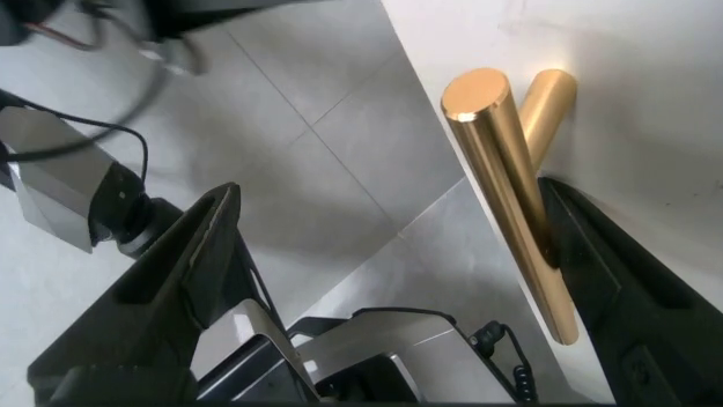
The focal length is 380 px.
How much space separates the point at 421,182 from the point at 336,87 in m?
0.28

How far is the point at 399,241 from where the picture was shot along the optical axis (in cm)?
86.3

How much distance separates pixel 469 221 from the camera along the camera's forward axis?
802 mm

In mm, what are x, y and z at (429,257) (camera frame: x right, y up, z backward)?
(144, -113, -798)

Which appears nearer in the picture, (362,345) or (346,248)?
(362,345)

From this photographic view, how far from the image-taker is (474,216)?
797 millimetres

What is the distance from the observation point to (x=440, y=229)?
82.6cm

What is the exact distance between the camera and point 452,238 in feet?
2.62

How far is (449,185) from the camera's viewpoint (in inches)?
33.37

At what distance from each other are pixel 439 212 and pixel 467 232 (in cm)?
9.1

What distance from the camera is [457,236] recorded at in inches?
31.28

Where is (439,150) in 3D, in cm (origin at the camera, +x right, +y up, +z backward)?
(16.2, 11.0, -79.0)

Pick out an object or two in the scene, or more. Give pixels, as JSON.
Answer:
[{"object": "bar handle", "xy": [513, 202]}]

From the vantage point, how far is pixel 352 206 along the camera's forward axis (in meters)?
0.80

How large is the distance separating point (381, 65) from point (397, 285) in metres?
0.44

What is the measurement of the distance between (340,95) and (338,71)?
1.65 inches
